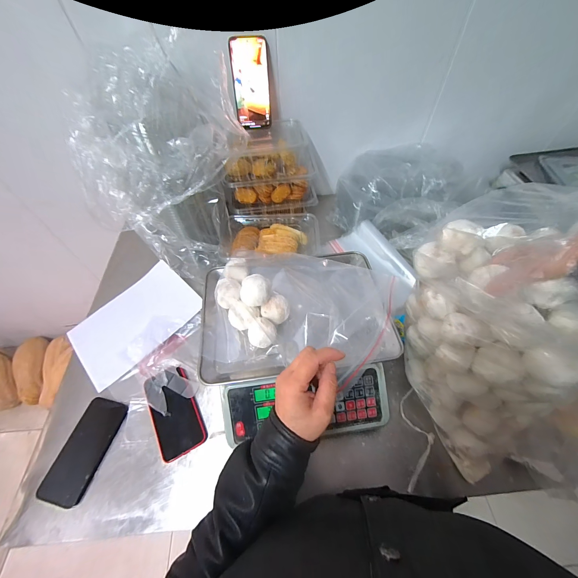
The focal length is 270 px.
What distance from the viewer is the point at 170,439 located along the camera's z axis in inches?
18.53

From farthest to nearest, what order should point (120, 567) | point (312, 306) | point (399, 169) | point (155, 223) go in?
point (120, 567)
point (399, 169)
point (155, 223)
point (312, 306)

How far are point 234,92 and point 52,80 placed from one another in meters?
0.650

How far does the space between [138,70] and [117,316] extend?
0.474 meters

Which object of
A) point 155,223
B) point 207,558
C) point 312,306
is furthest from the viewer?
point 155,223

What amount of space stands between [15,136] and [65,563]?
1394 millimetres

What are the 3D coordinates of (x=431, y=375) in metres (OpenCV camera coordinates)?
(0.233, 0.142, 0.437)

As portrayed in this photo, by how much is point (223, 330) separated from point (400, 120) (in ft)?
2.453

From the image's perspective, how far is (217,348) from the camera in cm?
44.3

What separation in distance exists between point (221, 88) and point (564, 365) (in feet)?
2.107

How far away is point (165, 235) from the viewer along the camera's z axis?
613 millimetres

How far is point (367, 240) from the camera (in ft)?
2.319

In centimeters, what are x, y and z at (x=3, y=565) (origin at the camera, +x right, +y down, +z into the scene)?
(-100.3, 97.3, 94.1)

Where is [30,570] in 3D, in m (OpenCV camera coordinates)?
(-0.882, 0.960, 0.914)

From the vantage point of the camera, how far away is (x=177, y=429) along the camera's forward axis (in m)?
0.476

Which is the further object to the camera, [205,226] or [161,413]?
[205,226]

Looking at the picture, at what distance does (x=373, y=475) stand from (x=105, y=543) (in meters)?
1.123

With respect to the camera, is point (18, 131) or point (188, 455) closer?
point (188, 455)

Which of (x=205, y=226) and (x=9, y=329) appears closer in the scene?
(x=205, y=226)

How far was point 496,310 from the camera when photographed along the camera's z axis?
12.40 inches

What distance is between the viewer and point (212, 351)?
44.1 cm

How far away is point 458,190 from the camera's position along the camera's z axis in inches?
26.38

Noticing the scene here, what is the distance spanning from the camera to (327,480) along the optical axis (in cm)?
45.0
